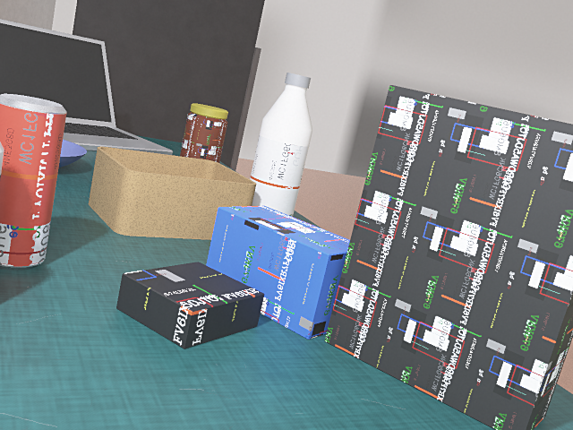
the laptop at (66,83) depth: 50 inches
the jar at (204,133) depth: 43 inches
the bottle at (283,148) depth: 30 inches
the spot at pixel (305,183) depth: 208 inches
